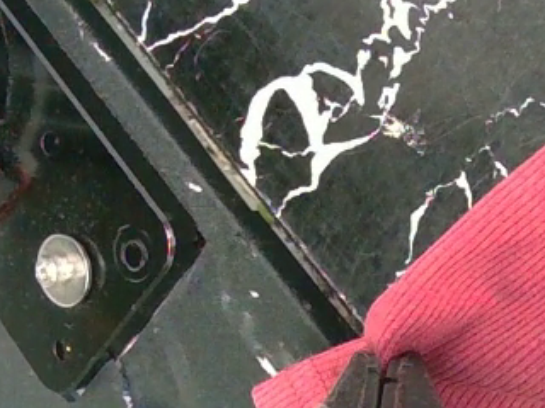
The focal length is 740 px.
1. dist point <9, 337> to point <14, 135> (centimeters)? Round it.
About 6cm.
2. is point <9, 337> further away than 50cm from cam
No.
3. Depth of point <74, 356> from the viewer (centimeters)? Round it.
About 22cm.
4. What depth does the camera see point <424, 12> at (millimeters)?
About 154mm.
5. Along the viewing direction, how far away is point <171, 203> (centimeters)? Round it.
About 20cm.
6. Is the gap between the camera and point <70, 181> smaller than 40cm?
Yes.
